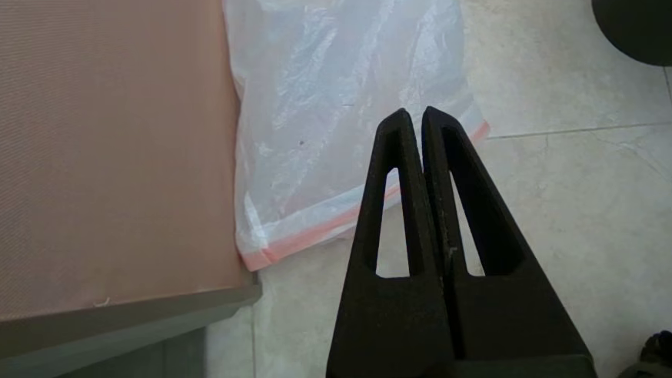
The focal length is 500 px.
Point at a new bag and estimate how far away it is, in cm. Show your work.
Pixel: (337, 79)
Edge pixels: (235, 86), (464, 74)
Apparent size = sqrt((464 - 235)**2 + (86 - 74)**2) = 229 px
Actual size ~ 27.2 cm
Distance = focal length * actual size / apparent size = 500 * 27.2 / 229 = 59.4 cm
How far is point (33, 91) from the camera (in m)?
0.265
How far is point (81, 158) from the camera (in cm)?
30.2
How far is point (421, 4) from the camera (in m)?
0.596
